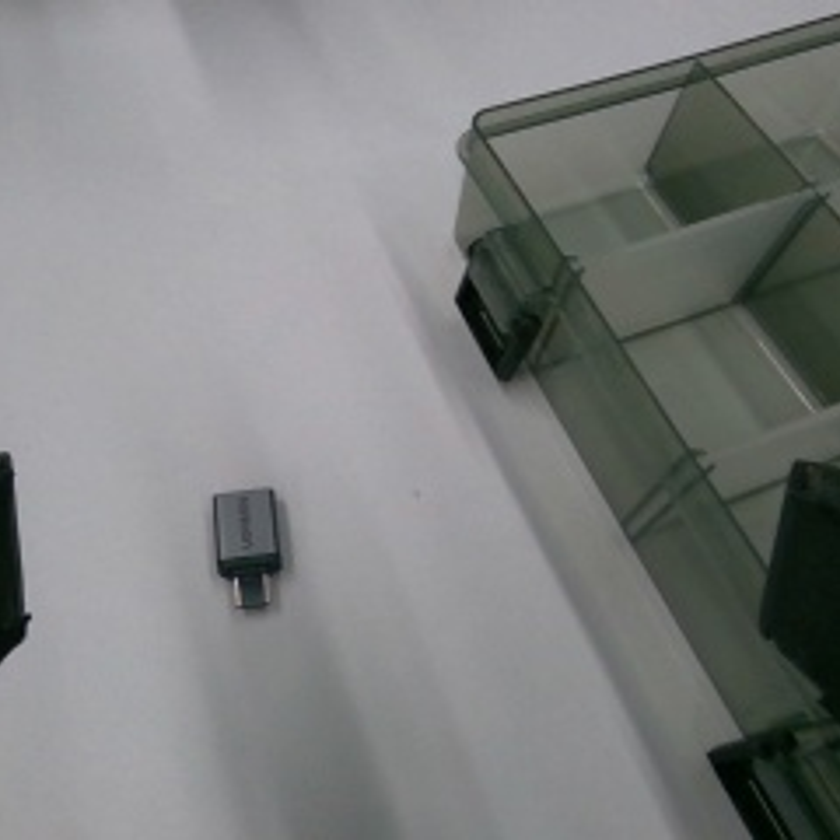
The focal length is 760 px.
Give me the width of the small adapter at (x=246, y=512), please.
1.4 cm.
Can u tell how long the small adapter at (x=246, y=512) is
2.6 cm.
